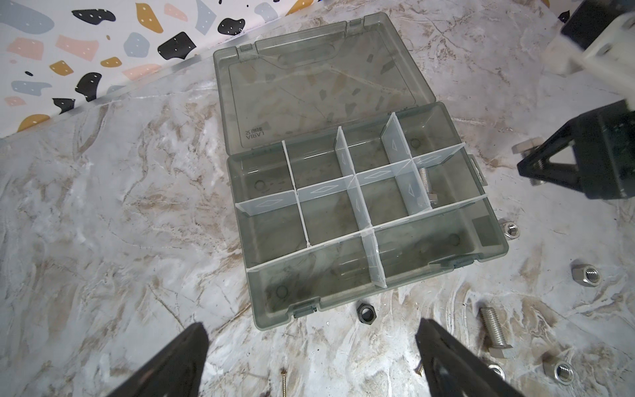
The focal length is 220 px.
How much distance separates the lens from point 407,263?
299mm

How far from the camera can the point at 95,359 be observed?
27.5 cm

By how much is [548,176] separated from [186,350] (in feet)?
1.102

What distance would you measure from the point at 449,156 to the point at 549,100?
0.724ft

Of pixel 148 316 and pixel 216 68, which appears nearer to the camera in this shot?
pixel 148 316

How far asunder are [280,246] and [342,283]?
0.094 metres

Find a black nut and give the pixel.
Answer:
(367, 313)

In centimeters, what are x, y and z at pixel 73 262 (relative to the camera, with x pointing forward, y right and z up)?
(30.3, -32.6, -6.8)

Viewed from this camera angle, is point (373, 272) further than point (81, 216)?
No

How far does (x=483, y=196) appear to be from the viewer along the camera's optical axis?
26.1 cm

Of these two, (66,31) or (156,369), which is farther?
(66,31)

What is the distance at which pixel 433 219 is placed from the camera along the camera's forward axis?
31.2 cm

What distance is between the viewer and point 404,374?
0.270 metres

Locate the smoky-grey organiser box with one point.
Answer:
(262, 275)

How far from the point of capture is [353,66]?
0.374m

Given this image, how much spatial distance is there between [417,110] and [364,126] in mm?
75

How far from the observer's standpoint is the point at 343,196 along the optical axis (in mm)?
320

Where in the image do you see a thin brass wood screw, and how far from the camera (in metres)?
[283,375], 0.269 metres

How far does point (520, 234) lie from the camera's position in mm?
309

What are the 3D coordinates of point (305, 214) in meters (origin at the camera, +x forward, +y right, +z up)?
(0.314, -0.012, -0.008)
